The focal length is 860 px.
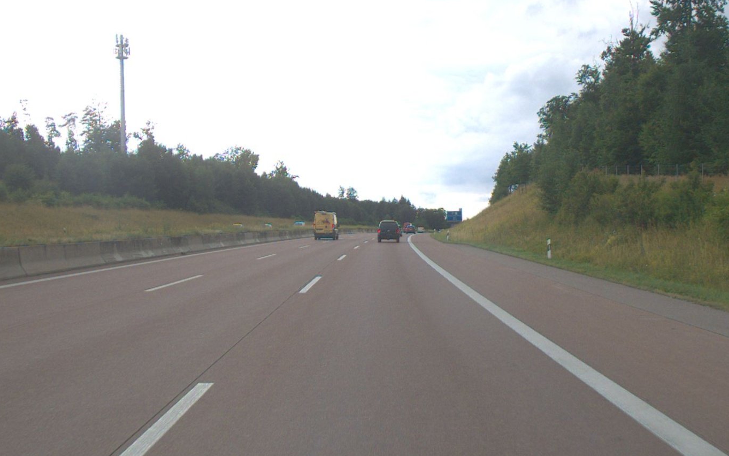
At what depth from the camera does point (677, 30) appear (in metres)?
73.7

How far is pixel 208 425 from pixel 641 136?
2906 inches

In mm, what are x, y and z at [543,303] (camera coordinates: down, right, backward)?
(1421, 3545, -17027)

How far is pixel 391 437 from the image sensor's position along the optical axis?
245 inches

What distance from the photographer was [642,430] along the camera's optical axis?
6.46 metres

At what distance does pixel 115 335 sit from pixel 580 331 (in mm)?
6561

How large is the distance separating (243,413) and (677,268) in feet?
71.4

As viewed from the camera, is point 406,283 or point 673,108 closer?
point 406,283

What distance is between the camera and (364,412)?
708cm

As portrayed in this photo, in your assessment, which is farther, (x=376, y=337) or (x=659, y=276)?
(x=659, y=276)

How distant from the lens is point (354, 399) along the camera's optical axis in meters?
7.56

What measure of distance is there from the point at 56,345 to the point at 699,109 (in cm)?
5953

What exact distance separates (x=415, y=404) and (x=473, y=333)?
490 cm

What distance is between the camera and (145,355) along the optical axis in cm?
994

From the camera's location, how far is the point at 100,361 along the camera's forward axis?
970cm

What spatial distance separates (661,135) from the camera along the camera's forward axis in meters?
66.6

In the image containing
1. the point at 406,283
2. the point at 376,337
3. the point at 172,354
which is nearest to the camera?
the point at 172,354

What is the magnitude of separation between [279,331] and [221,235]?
42420 millimetres

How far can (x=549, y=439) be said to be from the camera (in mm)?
6210

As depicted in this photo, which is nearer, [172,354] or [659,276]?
[172,354]

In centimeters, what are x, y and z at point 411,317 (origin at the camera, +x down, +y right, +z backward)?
(142, 78, -1433)

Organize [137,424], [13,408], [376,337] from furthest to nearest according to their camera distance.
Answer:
1. [376,337]
2. [13,408]
3. [137,424]

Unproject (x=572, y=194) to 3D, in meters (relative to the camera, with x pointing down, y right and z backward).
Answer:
(-1.96, 12.61, -52.08)
